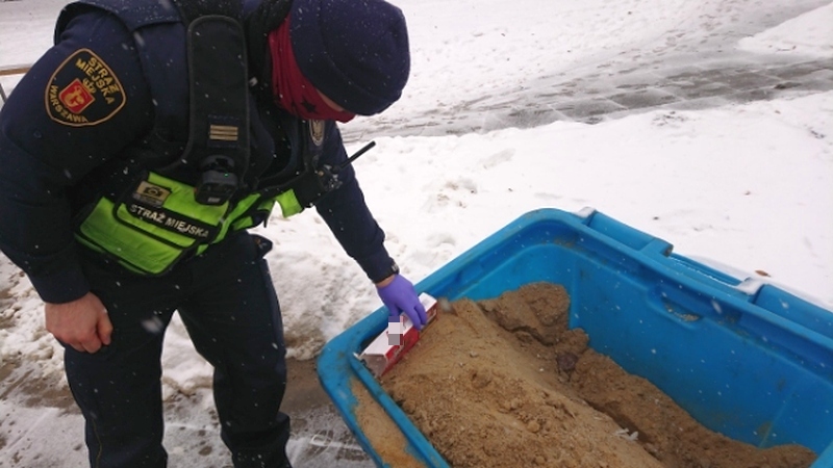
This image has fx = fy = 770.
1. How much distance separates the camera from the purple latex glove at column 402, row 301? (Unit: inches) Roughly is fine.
65 in.
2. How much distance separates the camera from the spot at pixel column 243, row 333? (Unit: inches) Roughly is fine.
66 in.
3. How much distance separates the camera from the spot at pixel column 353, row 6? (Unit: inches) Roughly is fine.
49 in.
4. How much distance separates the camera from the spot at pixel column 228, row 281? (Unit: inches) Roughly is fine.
63 in.
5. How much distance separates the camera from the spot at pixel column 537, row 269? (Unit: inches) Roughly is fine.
76 in.
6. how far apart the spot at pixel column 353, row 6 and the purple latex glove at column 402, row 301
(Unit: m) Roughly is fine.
0.66 m.
